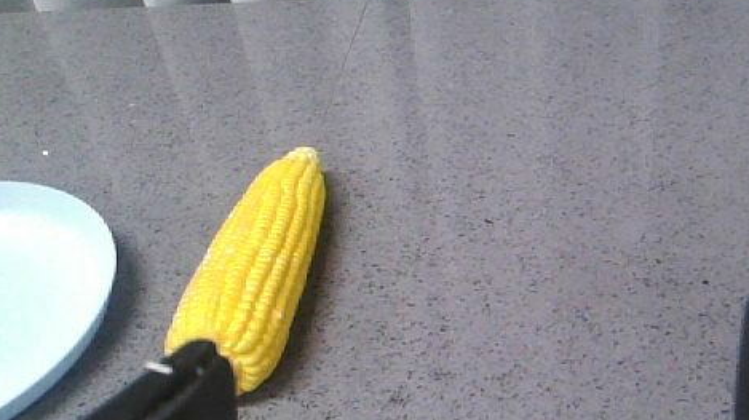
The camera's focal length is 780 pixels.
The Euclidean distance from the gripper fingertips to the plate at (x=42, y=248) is 41.8 cm.
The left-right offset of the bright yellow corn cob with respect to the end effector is 10.9 cm to the left.
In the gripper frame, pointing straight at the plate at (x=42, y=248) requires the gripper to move down.
